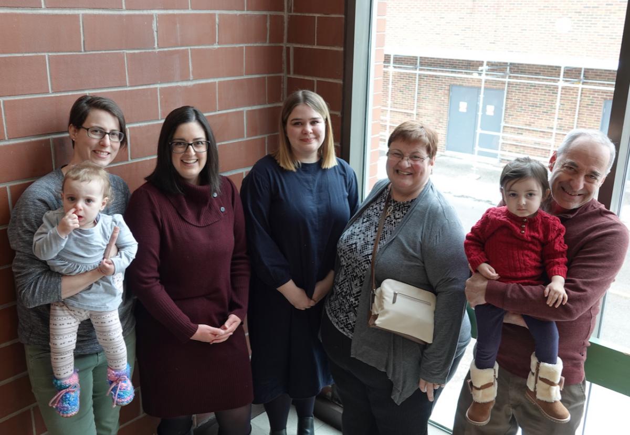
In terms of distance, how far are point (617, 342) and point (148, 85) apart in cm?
202

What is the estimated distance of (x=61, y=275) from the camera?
6.15 ft

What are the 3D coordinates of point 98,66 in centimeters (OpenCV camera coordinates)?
(-80, -56, 216)

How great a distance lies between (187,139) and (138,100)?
1.37 ft

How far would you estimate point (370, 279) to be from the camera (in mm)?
2037

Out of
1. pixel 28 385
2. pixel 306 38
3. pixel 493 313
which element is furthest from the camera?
pixel 306 38

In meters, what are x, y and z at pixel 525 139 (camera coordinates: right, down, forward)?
(0.79, -0.29, 2.20)

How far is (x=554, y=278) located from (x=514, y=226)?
0.19 m

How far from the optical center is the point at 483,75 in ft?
7.52

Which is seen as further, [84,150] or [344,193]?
[344,193]

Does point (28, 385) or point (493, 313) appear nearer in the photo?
point (493, 313)

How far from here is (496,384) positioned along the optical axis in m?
1.90

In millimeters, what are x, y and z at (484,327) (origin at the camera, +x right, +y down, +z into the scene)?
(536, 348, 1859)

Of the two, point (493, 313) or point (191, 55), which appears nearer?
point (493, 313)

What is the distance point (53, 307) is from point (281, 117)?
106 cm

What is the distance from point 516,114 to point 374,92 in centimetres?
76

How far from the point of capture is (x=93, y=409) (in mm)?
2184

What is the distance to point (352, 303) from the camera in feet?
6.96

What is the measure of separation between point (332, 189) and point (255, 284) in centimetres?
51

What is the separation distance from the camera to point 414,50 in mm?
2564

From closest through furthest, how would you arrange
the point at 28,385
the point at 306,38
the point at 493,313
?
the point at 493,313 → the point at 28,385 → the point at 306,38

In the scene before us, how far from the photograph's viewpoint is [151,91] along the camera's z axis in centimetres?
235

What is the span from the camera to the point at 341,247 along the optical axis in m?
2.16
